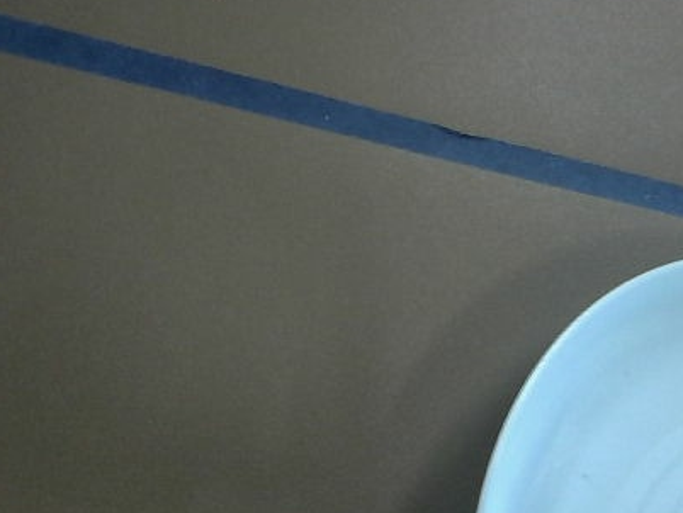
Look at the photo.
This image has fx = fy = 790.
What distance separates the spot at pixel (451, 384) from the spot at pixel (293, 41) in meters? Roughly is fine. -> Straight line: 0.10 meters.
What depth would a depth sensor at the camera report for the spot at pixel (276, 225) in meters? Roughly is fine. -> That's 0.19 meters.
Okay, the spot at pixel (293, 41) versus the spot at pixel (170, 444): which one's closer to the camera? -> The spot at pixel (170, 444), it seems.
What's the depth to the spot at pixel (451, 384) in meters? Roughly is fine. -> 0.19 meters, roughly.
